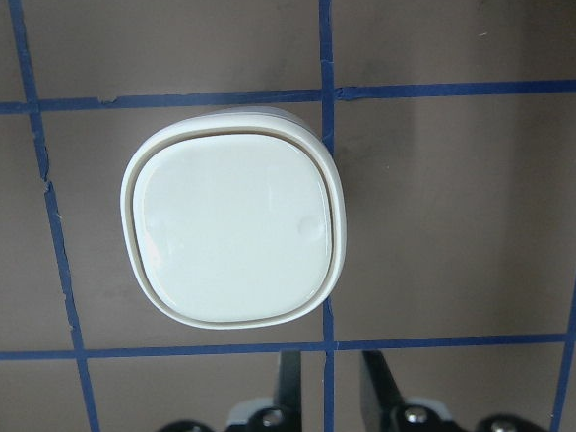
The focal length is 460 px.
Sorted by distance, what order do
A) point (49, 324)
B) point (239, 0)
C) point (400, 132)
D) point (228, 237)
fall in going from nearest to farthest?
point (228, 237)
point (239, 0)
point (400, 132)
point (49, 324)

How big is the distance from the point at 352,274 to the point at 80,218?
25.1 centimetres

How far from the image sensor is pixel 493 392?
46.3 cm

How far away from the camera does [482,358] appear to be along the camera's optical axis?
0.451m

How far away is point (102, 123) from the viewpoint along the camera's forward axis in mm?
385

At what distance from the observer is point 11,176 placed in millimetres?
397

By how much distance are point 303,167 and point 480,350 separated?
12.25 inches

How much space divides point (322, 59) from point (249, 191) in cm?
16.4

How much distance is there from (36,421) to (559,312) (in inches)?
21.33

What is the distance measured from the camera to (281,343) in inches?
17.69

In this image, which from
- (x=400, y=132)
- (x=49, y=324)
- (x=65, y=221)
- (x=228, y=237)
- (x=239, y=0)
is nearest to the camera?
(x=228, y=237)

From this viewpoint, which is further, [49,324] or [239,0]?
[49,324]

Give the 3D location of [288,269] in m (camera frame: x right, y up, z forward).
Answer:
(0.000, -0.032, 0.274)

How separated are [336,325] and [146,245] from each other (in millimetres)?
234

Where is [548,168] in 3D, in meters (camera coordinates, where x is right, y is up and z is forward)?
(0.228, 0.041, 0.391)

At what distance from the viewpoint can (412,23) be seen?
0.357 m

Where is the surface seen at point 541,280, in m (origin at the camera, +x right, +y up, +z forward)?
(0.240, -0.062, 0.424)

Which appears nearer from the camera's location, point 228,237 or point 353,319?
point 228,237

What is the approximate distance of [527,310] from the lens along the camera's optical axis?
0.434m

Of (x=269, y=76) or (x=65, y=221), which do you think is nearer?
(x=269, y=76)

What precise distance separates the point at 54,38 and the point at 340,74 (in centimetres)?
23.0

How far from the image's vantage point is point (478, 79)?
36.9 cm

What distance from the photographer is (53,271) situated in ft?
1.398
